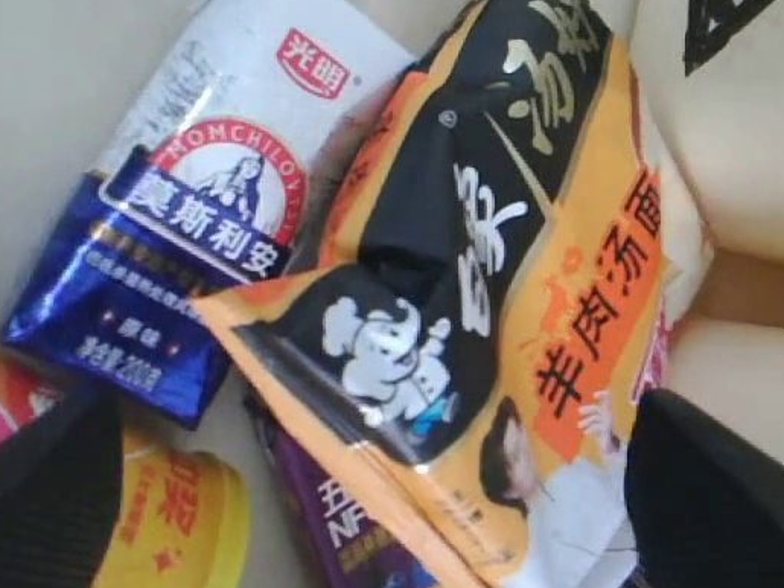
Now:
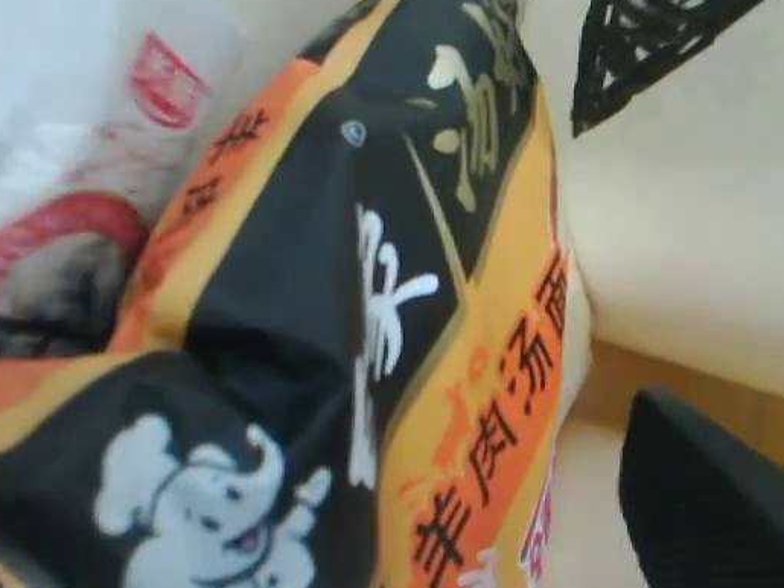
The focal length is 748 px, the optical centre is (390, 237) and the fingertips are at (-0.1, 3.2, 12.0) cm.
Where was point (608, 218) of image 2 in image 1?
[715, 137]
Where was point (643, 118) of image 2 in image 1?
[740, 51]
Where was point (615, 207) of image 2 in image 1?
[720, 127]
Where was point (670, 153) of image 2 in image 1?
[759, 76]
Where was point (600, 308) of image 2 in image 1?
[711, 215]
